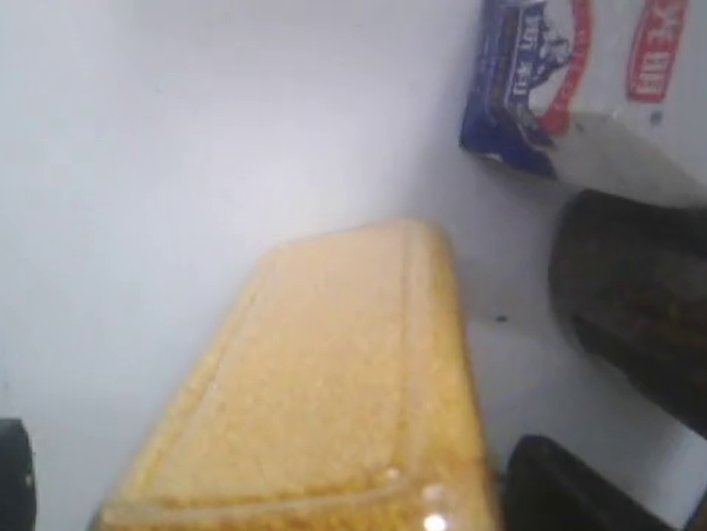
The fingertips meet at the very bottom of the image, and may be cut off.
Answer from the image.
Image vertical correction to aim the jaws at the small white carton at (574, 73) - up
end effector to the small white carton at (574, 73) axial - 5.1 cm
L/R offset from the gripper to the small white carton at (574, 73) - right by 6.0 cm
